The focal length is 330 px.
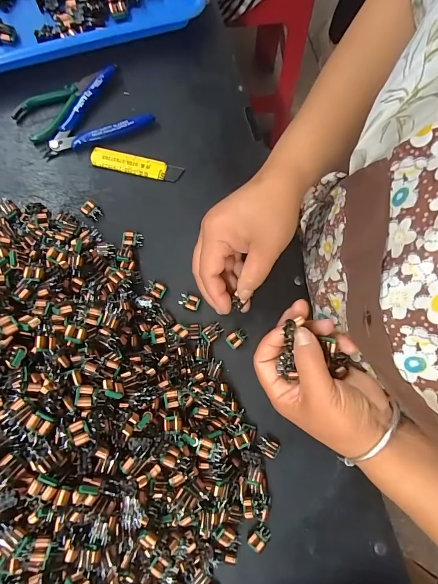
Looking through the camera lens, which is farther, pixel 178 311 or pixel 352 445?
pixel 178 311

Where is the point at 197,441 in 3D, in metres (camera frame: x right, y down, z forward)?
(-0.018, 0.120, 0.254)

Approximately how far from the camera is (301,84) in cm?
129.7

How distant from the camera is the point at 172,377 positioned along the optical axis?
289mm

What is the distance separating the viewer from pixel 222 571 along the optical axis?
273 millimetres

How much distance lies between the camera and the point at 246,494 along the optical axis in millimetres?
282

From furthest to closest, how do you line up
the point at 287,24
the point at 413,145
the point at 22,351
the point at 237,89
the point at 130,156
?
the point at 287,24 > the point at 237,89 > the point at 130,156 > the point at 22,351 > the point at 413,145

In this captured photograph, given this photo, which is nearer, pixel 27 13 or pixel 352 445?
pixel 352 445

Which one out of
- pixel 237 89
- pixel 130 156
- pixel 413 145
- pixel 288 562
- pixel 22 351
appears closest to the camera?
pixel 413 145

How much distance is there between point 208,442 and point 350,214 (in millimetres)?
206

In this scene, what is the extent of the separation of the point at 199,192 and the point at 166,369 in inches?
7.64

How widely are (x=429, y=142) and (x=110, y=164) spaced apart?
0.29 metres

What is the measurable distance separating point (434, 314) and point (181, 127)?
12.45 inches

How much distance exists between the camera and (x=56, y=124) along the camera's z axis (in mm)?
357

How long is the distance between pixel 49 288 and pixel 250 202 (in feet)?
0.57

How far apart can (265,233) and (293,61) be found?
2.835ft

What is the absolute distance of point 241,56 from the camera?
1.16 metres

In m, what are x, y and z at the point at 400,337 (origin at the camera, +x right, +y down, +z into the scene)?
(0.110, 0.028, 0.203)

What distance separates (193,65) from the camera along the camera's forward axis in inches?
15.58

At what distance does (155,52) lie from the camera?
0.40m

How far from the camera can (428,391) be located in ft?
0.60

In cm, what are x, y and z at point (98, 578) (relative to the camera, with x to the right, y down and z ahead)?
(-8.4, 19.8, 21.0)
